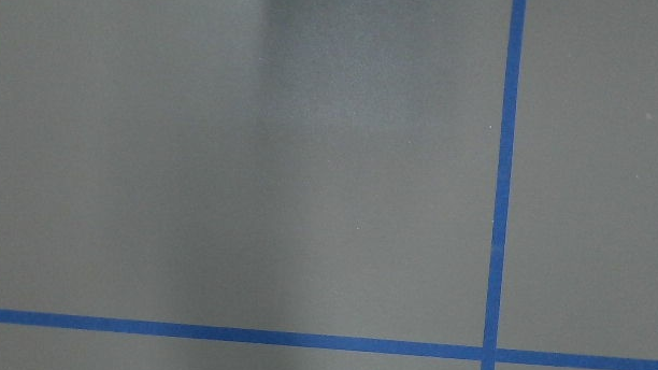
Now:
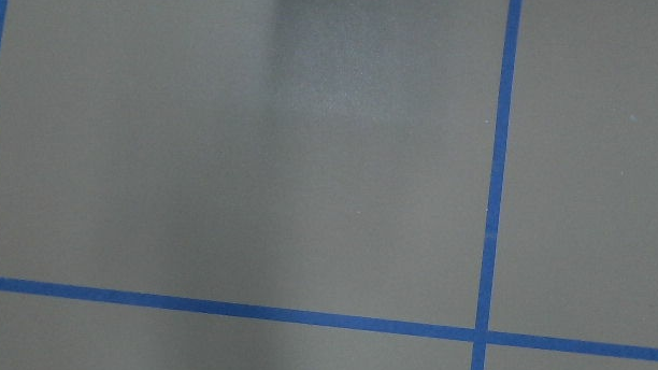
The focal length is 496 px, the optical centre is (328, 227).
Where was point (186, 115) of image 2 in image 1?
[174, 132]
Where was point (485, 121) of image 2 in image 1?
[489, 127]
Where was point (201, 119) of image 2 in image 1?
[190, 136]
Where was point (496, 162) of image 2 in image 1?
[502, 171]
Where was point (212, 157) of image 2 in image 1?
[202, 176]
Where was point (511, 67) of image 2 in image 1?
[516, 68]
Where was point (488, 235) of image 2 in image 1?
[495, 248]
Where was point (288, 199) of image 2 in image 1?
[284, 217]
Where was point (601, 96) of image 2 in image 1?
[613, 96]
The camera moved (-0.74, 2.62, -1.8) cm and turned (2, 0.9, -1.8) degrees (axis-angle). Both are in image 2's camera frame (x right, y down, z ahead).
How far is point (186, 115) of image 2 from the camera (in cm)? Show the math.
Match in image 1: (174, 132)
Lens distortion: small
With the camera's turn undone = (174, 132) rotated by (-2, -0.9, 1.8) degrees = (169, 145)
Parallax in y = 145 − 115 = 30 px
Pixels from centre = 145 − 227 = -82 px
Depth = (focal length × move down − pixels from centre × move ahead) / parallax = (496 × 2.62 − (-82) × (-1.8)) / 30 = (1299.52 − 147.6) / 30 = 1151.92 / 30 = 38.4 cm
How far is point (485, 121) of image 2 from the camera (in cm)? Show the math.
Match in image 1: (489, 127)
Lens distortion: small
With the camera's turn undone = (489, 127) rotated by (-2, -0.9, 1.8) degrees = (482, 150)
Parallax in y = 150 − 121 = 29 px
Pixels from centre = 150 − 227 = -77 px
Depth = (focal length × move down − pixels from centre × move ahead) / parallax = (496 × 2.62 − (-77) × (-1.8)) / 29 = (1299.52 − 138.6) / 29 = 1160.92 / 29 = 40.0 cm
